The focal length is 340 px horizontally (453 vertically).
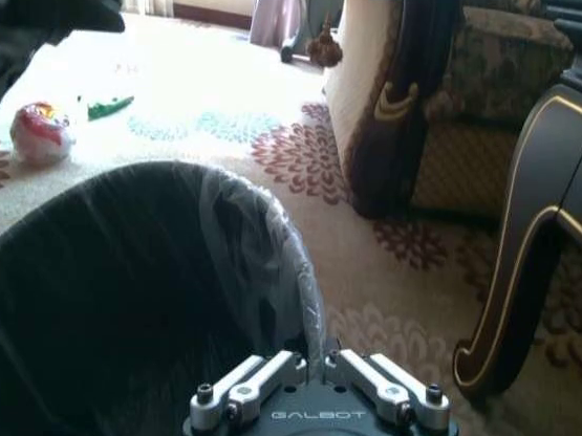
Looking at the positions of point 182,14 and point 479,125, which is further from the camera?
point 182,14

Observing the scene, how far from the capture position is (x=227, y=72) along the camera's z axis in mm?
2006

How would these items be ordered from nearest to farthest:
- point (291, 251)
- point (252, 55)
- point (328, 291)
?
point (291, 251), point (328, 291), point (252, 55)

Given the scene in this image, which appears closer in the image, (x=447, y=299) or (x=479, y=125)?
(x=447, y=299)

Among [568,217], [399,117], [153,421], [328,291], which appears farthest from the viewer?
[399,117]

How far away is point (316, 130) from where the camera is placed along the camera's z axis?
59.43 inches

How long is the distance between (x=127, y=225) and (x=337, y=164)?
1.101m

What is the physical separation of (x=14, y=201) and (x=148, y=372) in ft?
2.825

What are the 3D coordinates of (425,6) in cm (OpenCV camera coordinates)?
(31.7, -37.4, 82.2)

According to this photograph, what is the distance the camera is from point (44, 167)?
99.1 centimetres

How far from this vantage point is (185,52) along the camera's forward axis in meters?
2.202

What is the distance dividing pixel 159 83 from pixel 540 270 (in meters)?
1.666

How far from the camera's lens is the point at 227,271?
229mm

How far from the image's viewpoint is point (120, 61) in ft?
6.117

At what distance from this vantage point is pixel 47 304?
0.207 metres

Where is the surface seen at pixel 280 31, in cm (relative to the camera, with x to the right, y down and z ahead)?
(-8.4, -110.5, 275.5)

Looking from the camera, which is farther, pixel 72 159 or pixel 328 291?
pixel 72 159

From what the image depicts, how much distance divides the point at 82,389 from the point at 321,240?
0.727 metres

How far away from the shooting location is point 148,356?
23.6cm

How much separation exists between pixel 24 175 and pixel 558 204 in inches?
47.42

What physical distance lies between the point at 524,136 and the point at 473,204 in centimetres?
55.0

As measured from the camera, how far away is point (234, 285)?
0.228 meters

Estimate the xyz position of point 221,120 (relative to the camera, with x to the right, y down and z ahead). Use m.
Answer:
(-0.293, -0.309, 1.455)
